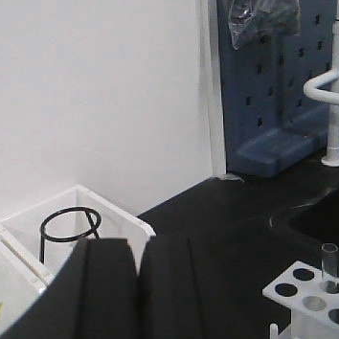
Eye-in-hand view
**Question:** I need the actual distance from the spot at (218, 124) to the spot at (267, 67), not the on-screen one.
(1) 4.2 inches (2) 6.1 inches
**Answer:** 2

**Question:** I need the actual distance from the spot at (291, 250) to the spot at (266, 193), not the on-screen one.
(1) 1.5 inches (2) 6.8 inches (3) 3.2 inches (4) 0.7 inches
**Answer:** 2

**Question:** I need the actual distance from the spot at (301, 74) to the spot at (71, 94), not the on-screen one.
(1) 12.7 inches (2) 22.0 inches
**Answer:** 2

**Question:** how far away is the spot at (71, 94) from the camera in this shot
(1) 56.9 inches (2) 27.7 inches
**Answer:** 2

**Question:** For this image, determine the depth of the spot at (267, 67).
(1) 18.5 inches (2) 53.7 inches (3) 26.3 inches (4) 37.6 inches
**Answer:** 4

